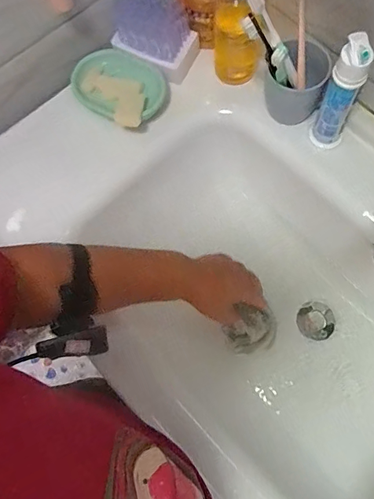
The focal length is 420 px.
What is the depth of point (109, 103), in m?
0.59
